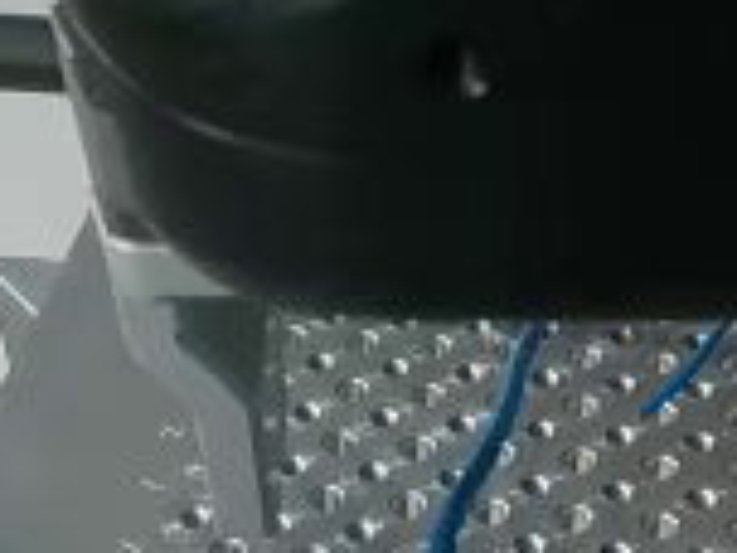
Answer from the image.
Less than 30 inches between the lens and the surface at (75, 288)? yes
Nearer to camera: the surface at (84, 337), or the surface at (12, 75)? the surface at (84, 337)
Is it more than 7 inches from the camera to the surface at (89, 487)? yes
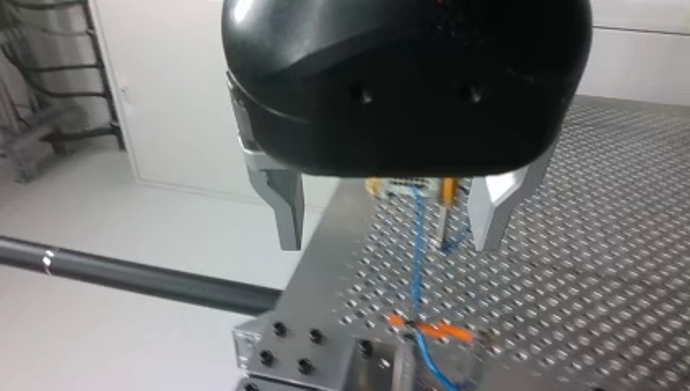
Less than 8 inches between the lens and the surface at (536, 295)? no
Nearer to camera: the surface at (131, 344), or the orange clip at (432, 331)? the orange clip at (432, 331)
Is it more than 30 inches from the camera to the surface at (640, 79)? yes
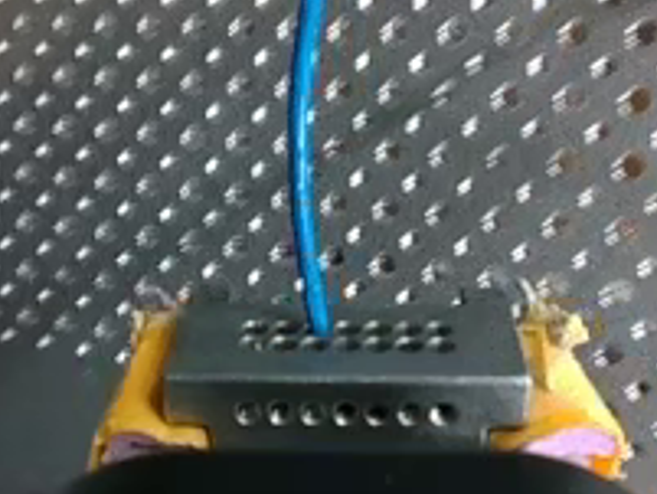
Less than 6.8 inches between the lens and the connector at (341, 354)? yes
Nearer to camera: the surface at (639, 492), or the surface at (482, 387)? the surface at (482, 387)
Is it more than 3 inches from the camera to the surface at (518, 397)? yes
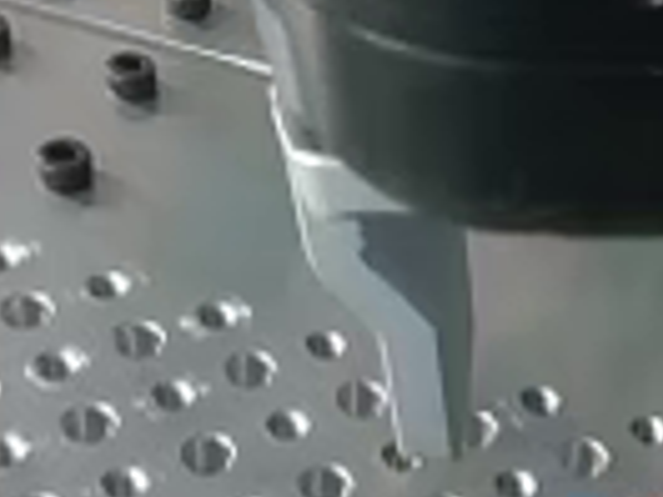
Less than 21 inches between the lens and the surface at (183, 148)? yes
Nearer to camera: the surface at (590, 384), or the surface at (92, 72)? the surface at (590, 384)
Is it more than 5 inches from the camera to the surface at (233, 429)? yes
